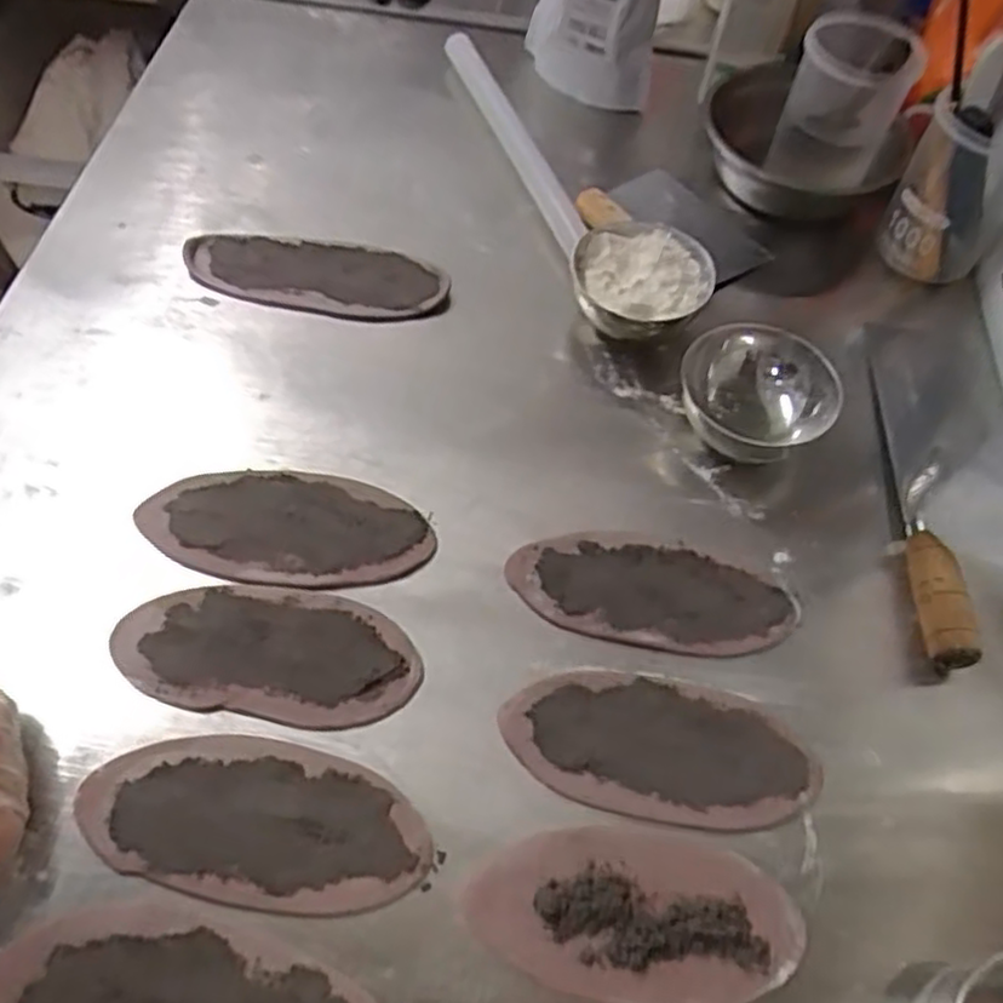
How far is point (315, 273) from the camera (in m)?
0.688
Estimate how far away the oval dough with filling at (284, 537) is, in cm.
56.2
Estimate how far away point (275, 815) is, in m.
0.461
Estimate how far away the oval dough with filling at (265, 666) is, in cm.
51.4
